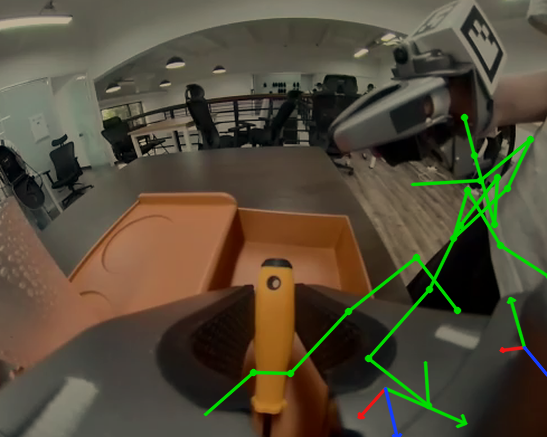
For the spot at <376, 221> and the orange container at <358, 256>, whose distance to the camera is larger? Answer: The spot at <376, 221>
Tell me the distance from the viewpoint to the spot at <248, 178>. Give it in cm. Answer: 39cm
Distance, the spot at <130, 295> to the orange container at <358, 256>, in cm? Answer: 19cm
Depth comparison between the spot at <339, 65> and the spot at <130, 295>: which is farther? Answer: The spot at <339, 65>
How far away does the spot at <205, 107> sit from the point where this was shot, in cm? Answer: 140cm
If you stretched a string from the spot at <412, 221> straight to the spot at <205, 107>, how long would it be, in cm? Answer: 232cm
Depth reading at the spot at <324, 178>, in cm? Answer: 39cm
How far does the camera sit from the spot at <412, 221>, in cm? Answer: 136cm
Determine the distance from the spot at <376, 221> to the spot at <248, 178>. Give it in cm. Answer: 143cm
